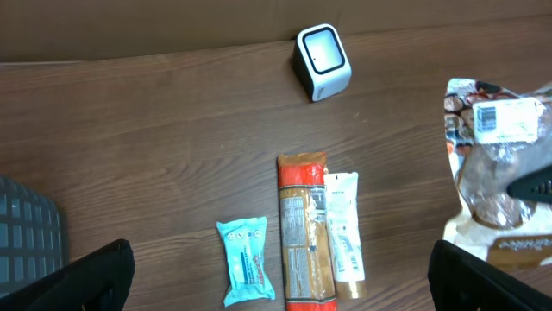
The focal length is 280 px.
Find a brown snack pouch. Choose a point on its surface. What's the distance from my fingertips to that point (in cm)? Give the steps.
Where the fingertips would meet: pixel (274, 255), depth ≈ 9.5 cm
Brown snack pouch: pixel (302, 168), depth ≈ 50.6 cm
Ahead = object depth − fingertip depth = 50.6 − 9.5 = 41.1 cm
Right of the fingertips ≈ 4.6 cm
Down from the fingertips ≈ -1.2 cm
Distance = √(ahead² + right² + down²) = √(41.1² + 4.6² + (-1.2)²) = 41.4 cm
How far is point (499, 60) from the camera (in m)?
0.704
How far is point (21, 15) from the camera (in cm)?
48.0
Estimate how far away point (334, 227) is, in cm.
48.0
